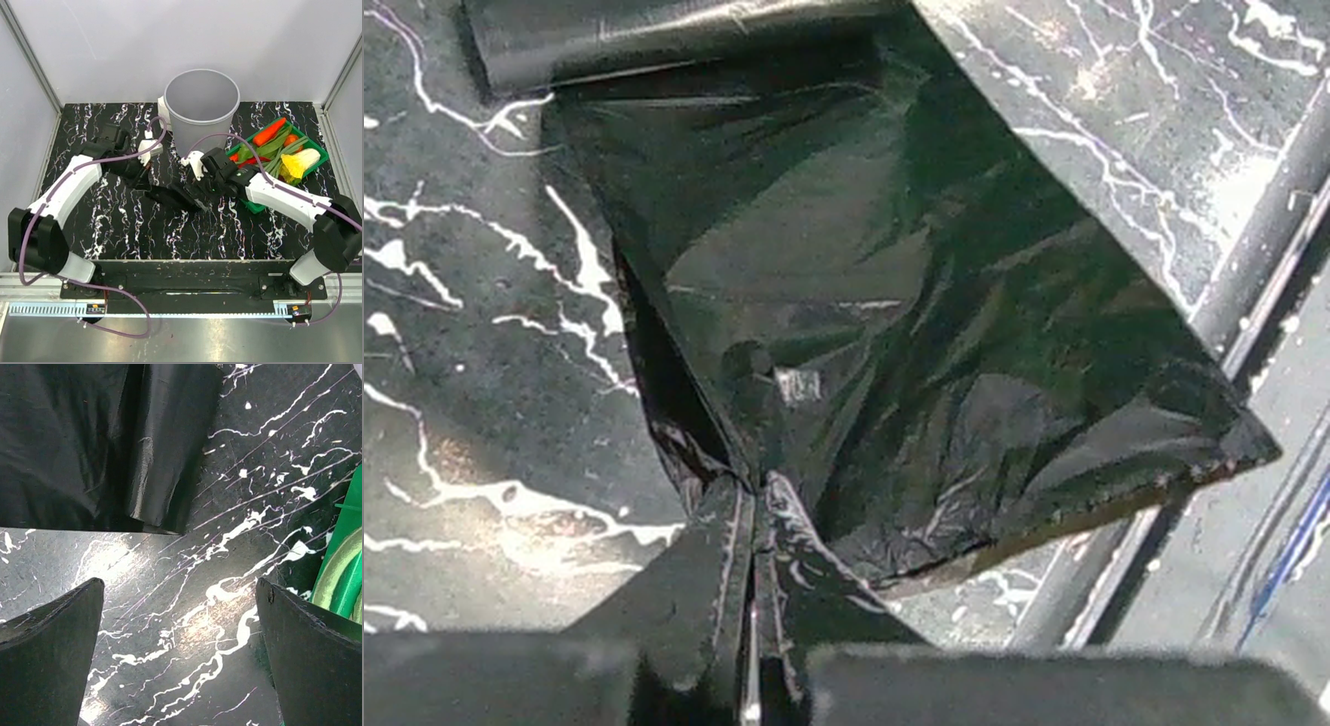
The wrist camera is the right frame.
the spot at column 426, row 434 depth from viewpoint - 25.6 cm
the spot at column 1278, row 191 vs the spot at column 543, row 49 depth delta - 12.6 cm
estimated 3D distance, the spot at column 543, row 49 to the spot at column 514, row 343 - 8.8 cm
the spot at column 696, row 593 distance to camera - 9.0 cm
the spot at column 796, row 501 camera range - 12.8 cm
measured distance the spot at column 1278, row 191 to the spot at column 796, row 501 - 30.8 cm
